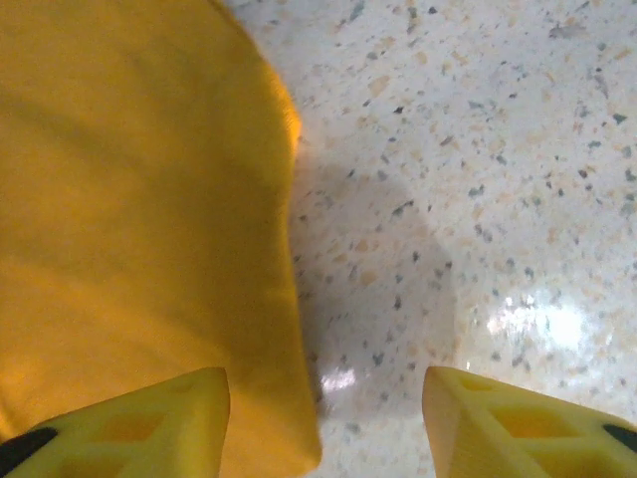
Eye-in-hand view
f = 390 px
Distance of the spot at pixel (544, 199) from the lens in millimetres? 91 millimetres
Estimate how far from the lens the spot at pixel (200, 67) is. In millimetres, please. 91 millimetres
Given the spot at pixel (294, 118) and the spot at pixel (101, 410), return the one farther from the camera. the spot at pixel (294, 118)
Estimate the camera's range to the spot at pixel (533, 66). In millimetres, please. 85 millimetres
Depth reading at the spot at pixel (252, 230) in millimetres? 98 millimetres
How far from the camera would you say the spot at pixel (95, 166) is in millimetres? 99 millimetres
